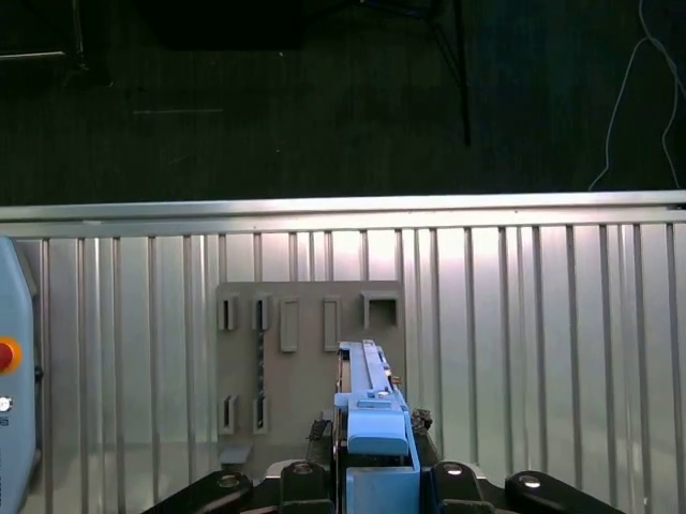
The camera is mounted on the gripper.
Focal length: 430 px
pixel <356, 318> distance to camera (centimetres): 46.9
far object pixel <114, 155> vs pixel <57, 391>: pixel <114, 155>
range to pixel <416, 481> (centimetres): 11.9
